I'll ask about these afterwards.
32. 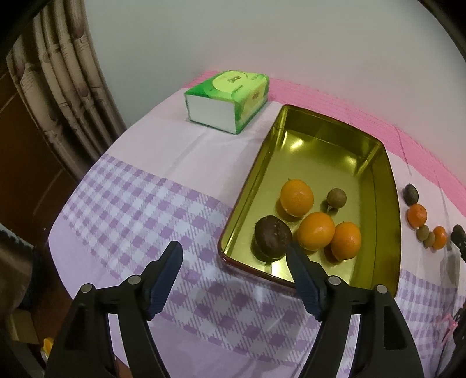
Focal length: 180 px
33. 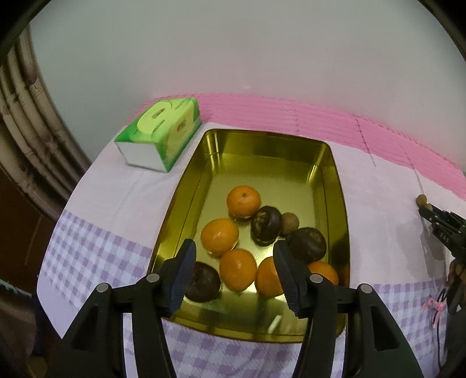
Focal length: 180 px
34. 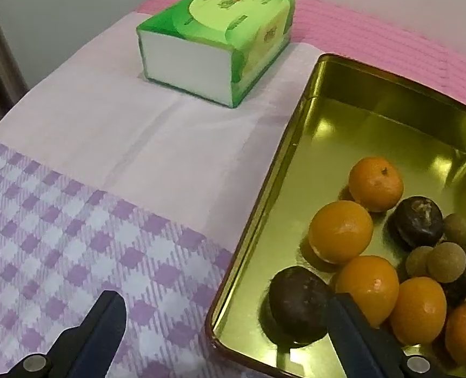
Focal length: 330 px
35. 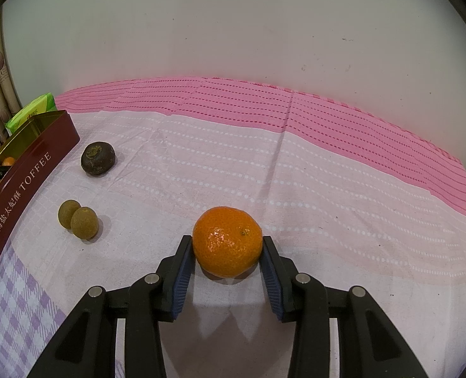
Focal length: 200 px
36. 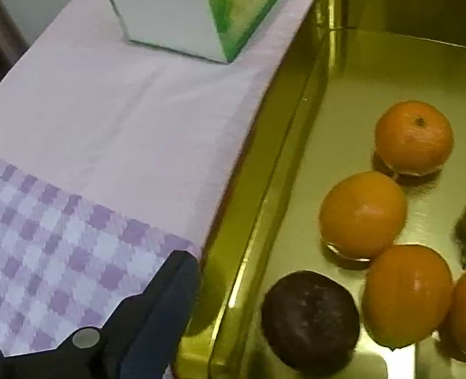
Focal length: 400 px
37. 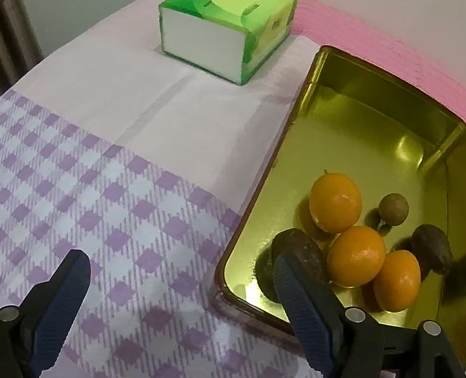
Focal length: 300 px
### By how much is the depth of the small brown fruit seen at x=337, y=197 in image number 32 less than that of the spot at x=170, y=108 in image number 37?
0.055 meters

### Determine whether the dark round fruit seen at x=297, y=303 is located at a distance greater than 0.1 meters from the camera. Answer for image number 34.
Yes

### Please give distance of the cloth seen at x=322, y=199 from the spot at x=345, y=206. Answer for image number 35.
0.023 meters

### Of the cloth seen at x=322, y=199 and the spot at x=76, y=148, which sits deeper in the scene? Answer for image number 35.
The spot at x=76, y=148

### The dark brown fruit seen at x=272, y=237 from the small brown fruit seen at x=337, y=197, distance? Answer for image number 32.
0.097 meters

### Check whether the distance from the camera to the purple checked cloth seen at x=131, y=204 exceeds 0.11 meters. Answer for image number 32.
Yes

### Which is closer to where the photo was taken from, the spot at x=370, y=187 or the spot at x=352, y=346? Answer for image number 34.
The spot at x=352, y=346

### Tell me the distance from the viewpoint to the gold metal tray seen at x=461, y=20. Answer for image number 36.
0.200 meters

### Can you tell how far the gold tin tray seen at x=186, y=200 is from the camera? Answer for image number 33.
0.208 meters

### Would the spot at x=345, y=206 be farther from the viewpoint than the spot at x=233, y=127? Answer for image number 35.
No

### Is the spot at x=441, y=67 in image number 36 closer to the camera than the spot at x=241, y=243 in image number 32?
No

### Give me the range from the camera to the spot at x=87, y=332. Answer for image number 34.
0.082 meters

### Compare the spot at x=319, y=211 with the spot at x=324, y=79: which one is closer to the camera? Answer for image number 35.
The spot at x=319, y=211

